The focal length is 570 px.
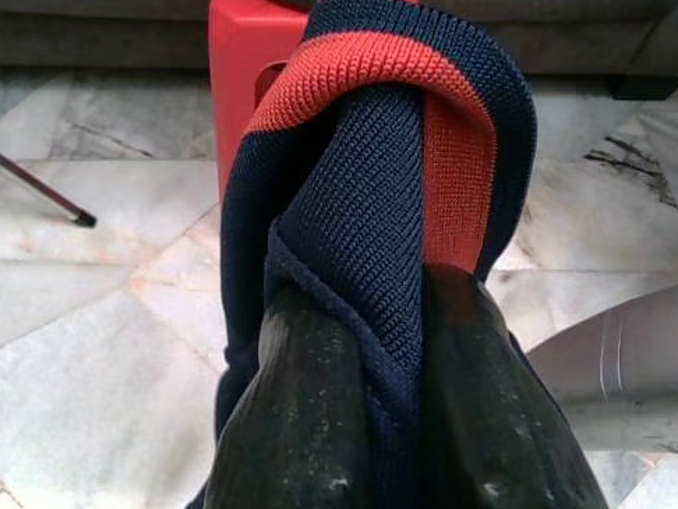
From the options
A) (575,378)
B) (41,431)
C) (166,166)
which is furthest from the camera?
(166,166)

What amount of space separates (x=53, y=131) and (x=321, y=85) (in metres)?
1.227

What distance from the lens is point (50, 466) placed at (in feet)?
2.595

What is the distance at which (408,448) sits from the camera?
2.52 inches

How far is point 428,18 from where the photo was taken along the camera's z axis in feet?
0.246

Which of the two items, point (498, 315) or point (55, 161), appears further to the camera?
point (55, 161)

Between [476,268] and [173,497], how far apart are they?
0.791m

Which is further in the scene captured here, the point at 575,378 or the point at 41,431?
the point at 41,431

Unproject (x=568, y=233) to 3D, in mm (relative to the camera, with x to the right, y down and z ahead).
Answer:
(423, -39, 1044)

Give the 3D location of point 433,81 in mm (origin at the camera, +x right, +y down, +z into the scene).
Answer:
(12, -23, 75)

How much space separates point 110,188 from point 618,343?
93.7cm

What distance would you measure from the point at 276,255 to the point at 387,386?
0.026m

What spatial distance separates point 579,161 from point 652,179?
14.4cm

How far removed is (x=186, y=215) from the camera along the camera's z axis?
103.4cm

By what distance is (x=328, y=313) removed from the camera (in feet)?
0.231

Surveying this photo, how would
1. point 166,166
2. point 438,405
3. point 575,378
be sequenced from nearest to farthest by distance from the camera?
point 438,405
point 575,378
point 166,166

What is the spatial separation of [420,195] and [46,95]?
1325 mm

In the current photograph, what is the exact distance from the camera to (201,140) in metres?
1.136

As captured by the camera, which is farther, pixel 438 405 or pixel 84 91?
pixel 84 91

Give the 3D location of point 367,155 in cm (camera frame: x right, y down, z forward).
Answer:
(0.4, -1.3, 7.4)

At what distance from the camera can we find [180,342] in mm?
900

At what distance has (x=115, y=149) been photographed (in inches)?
43.88

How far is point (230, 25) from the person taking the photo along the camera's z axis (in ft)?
2.407
